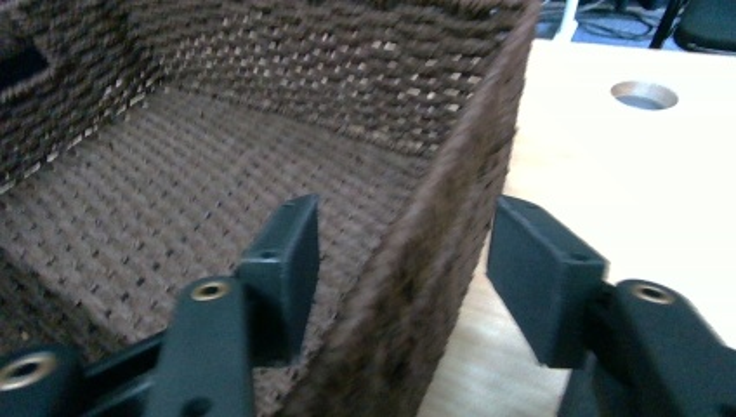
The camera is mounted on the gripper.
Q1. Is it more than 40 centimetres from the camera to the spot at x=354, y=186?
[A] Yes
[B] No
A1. [B]

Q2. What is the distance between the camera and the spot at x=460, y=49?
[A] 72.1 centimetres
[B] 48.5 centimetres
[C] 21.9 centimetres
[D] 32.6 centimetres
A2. [C]

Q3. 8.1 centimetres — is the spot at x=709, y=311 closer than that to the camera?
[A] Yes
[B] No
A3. [B]

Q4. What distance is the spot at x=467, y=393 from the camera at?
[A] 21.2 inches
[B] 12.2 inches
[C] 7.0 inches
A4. [C]

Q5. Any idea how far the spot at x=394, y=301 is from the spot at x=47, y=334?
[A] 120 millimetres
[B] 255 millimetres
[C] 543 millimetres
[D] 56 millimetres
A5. [B]

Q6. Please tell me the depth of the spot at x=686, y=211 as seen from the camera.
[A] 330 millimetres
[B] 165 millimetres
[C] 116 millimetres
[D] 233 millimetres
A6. [D]

